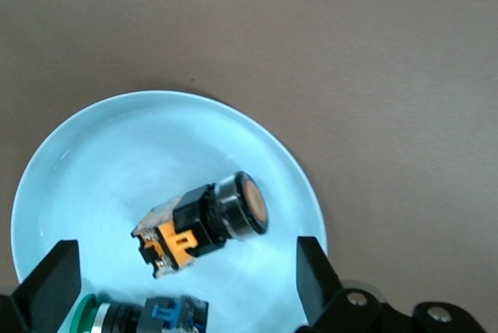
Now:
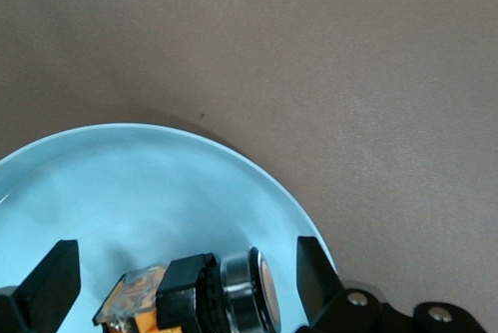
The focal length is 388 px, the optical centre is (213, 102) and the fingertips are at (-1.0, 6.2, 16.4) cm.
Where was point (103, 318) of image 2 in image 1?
[138, 231]
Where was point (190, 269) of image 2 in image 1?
[197, 194]
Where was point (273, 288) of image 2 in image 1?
[262, 200]
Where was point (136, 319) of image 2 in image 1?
[159, 228]
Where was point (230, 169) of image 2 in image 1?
[220, 117]
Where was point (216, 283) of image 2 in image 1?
[213, 199]
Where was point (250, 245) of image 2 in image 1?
[239, 170]
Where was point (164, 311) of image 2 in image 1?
[178, 221]
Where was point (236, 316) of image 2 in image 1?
[230, 221]
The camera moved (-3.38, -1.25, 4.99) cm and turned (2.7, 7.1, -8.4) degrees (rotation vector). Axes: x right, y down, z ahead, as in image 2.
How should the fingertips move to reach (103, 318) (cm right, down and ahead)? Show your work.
Same point in image 1: (138, 231)
Lens distortion: small
Without the rotation = (138, 231) rotated by (-2.7, -7.1, 8.4) degrees = (64, 240)
Parallax in y = 240 − 318 = -78 px
Pixels from centre = 240 − 102 = 138 px
Depth = (focal length × move down − pixels from centre × move ahead) ÷ parallax = (388 × (-1.25) − 138 × 4.99) ÷ (-78) = (-485 − 688.62) ÷ (-78) = -1173.62 ÷ (-78) = 15.0 cm
Right of the camera = (x − centre x) × depth ÷ focal length = (103 − 213) × 15.0 ÷ 388 = -4.3 cm
Down from the camera = (y − centre y) × depth ÷ focal length = (318 − 102) × 15.0 ÷ 388 = 8.4 cm
From the fingertips = (right, down, depth) − fingertips = (-4.3, 8.4, 15.0) − (-1.0, 6.2, 16.4) = (-3.3, 2.2, -1.4) cm
Would closing now pinch that exact spot? no
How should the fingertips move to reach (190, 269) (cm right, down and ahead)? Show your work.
Same point in image 1: (197, 194)
Lens distortion: small
Without the rotation = (197, 194) rotated by (-2.7, -7.1, 8.4) degrees = (133, 208)
Parallax in y = 208 − 269 = -61 px
Pixels from centre = 208 − 102 = 106 px
Depth = (focal length × move down − pixels from centre × move ahead) ÷ parallax = (388 × (-1.25) − 106 × 4.99) ÷ (-61) = (-485 − 528.94) ÷ (-61) = -1013.94 ÷ (-61) = 16.6 cm
Right of the camera = (x − centre x) × depth ÷ focal length = (190 − 213) × 16.6 ÷ 388 = -1.0 cm
Down from the camera = (y − centre y) × depth ÷ focal length = (269 − 102) × 16.6 ÷ 388 = 7.1 cm
From the fingertips = (right, down, depth) − fingertips = (-1.0, 7.1, 16.6) − (-1.0, 6.2, 16.4) = (0.0, 0.9, 0.2) cm
Would closing now pinch that exact spot? yes
